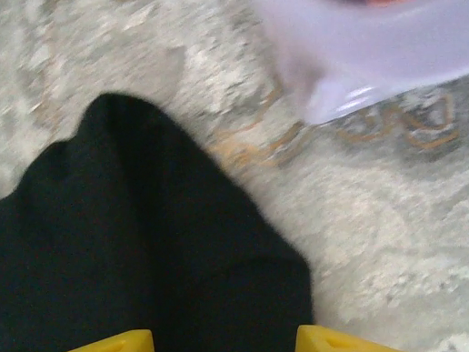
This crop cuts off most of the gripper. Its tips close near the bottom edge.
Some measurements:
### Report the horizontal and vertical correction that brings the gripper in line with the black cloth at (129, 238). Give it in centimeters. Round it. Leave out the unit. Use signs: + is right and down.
(-3, -1)

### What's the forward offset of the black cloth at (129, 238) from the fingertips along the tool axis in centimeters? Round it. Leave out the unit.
4

